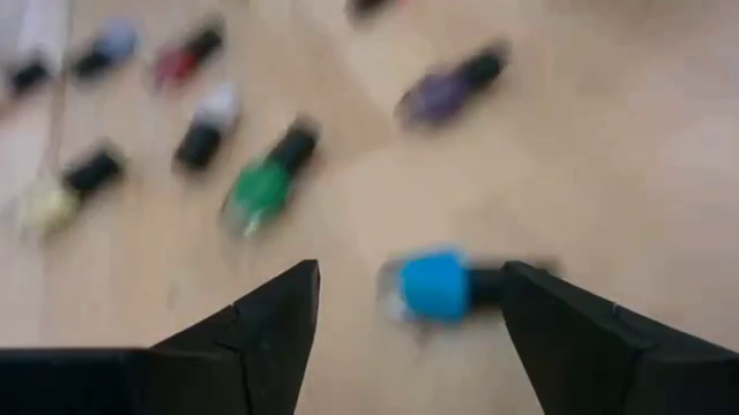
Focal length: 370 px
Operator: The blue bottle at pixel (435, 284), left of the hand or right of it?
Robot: right
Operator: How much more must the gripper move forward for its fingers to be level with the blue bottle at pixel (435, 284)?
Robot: approximately 0.7 inches
